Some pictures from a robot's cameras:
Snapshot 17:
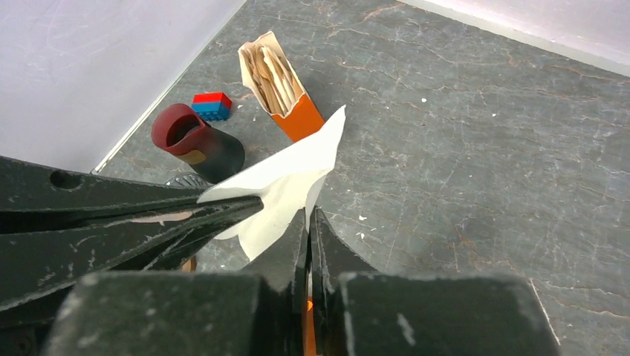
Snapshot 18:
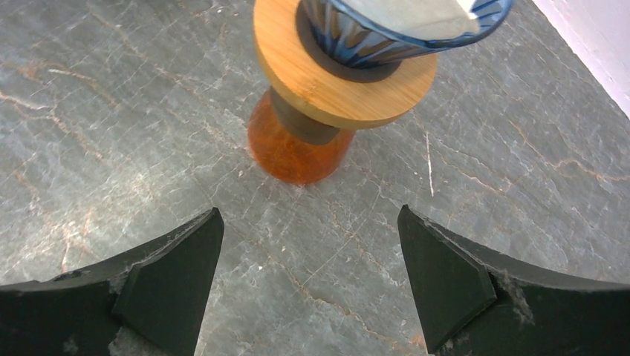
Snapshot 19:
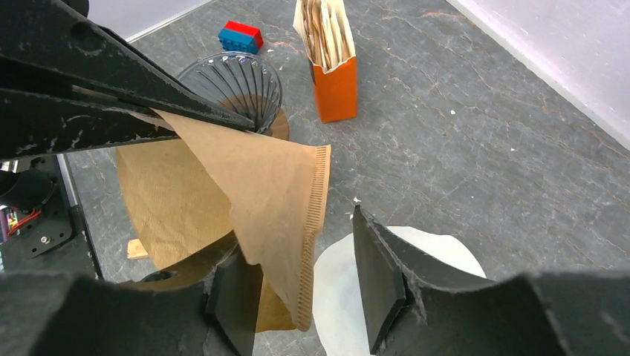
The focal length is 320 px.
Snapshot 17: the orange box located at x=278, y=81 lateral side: Left.
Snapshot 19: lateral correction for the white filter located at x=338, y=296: Right.
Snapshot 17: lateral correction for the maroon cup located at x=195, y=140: Left.
